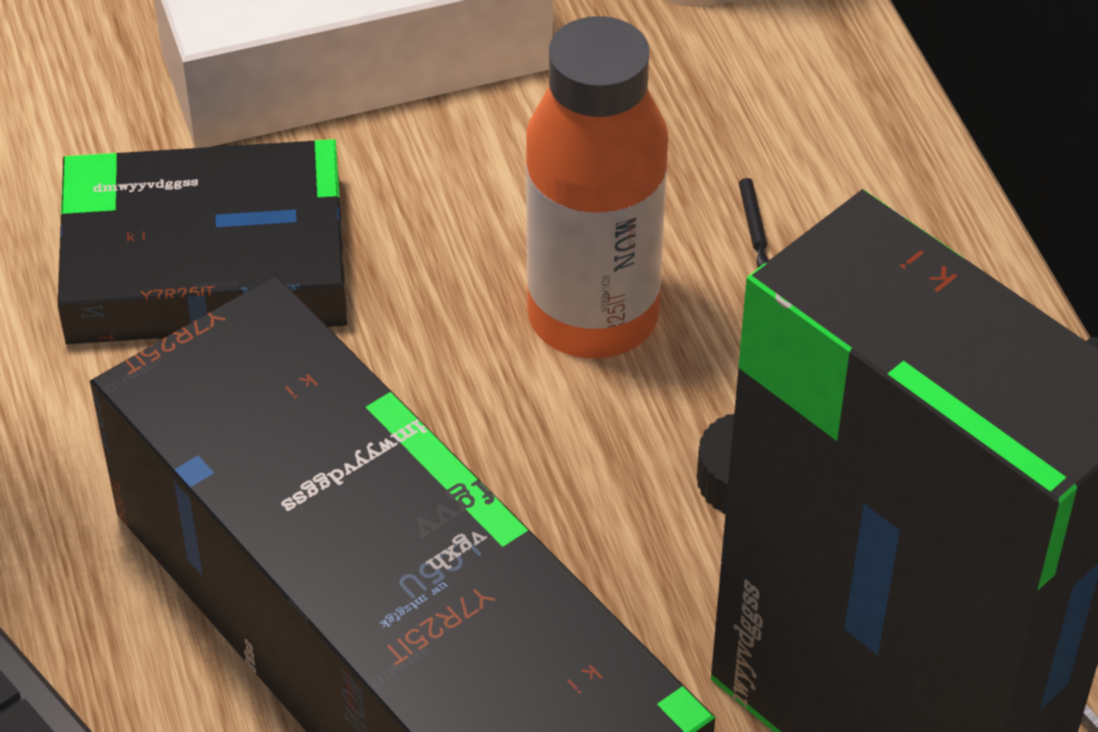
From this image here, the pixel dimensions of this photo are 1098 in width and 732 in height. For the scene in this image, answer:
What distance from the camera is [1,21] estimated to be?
0.966 m

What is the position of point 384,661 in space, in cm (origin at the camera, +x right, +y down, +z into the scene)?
(-4.4, 7.9, 70.7)

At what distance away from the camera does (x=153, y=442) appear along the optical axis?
75.4 centimetres

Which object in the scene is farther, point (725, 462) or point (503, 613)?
point (725, 462)

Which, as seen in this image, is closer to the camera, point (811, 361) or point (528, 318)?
point (811, 361)

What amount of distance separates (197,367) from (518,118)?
0.205 meters

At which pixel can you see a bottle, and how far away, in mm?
(595, 193), 803 mm

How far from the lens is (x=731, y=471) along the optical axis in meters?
0.704

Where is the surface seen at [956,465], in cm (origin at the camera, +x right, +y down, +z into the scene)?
(9.6, 2.3, 62.3)

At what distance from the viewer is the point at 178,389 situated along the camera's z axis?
30.20 inches

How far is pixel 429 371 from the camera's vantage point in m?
0.859

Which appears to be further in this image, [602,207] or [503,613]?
[602,207]

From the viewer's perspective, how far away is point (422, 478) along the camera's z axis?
74.6cm

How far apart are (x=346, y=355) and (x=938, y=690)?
7.99 inches

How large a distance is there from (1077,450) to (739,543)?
13.5 cm

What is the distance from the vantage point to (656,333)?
0.870m

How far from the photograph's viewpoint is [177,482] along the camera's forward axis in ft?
2.457

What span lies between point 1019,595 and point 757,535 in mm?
97
